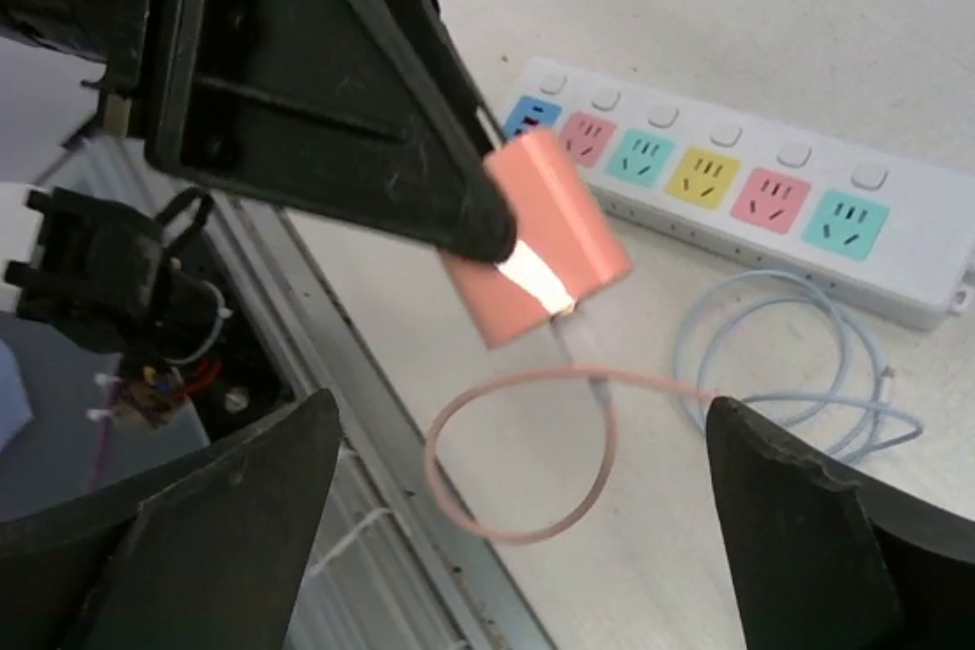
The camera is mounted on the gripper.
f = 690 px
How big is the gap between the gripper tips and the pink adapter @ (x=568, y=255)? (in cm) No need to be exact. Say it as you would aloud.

Four centimetres

